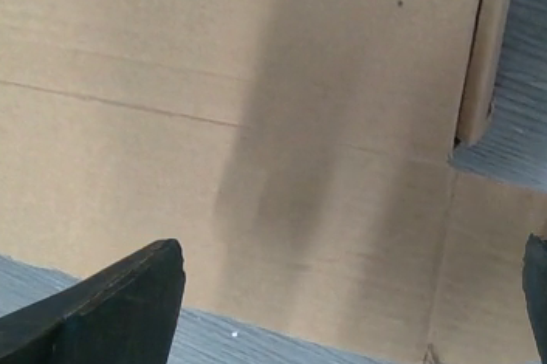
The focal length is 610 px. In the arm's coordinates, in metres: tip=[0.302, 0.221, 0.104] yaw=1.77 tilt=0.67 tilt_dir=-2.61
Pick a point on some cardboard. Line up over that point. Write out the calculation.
Cardboard: pixel (183, 17)
Where the gripper would land: (359, 232)
Error right in the picture ≈ -0.048 m
Error up in the picture ≈ 0.056 m
Picture right, in the arm's axes = (cos(yaw), sin(yaw)) = (cos(1.77), sin(1.77)) = (-0.198, 0.980)
Picture up, in the arm's axes = (-sin(yaw), cos(yaw)) = (-0.980, -0.198)
Move = error right · picture right + error up · picture up = -0.048 · (-0.198, 0.980) + 0.056 · (-0.980, -0.198) = (-0.045, -0.058) m
New position = tip + move = (0.302, 0.221) + (-0.045, -0.058) = (0.257, 0.163) m
Length of the move = √((-0.045)² + (-0.058)²) = 0.073 m
Lined up before moving (within 0.02 m)? 0.073 ≥ 0.02, so no
